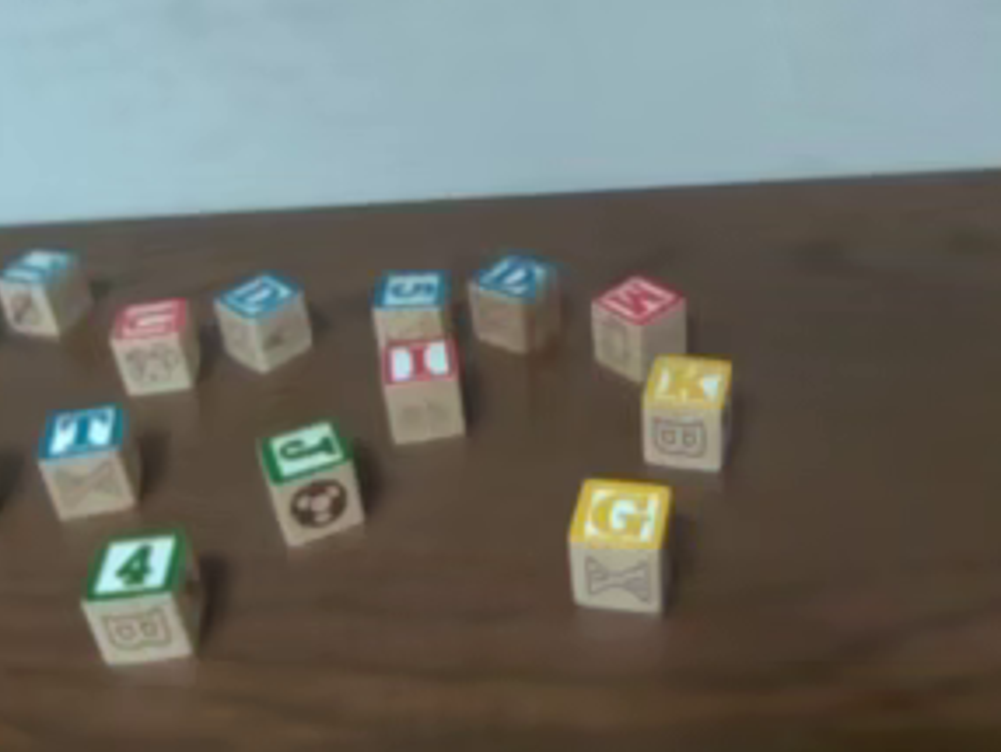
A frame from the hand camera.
What width must the gripper clear to close on the blue-framed white wooden cube @ (x=89, y=452)?
3.3 centimetres

How far from the wooden letter block @ (x=617, y=540) is the blue-framed white wooden cube @ (x=89, y=452)?
20.2 centimetres

For the blue-framed white wooden cube @ (x=89, y=452) and the wooden letter block @ (x=617, y=540), whose distance to the camera is larger?
The blue-framed white wooden cube

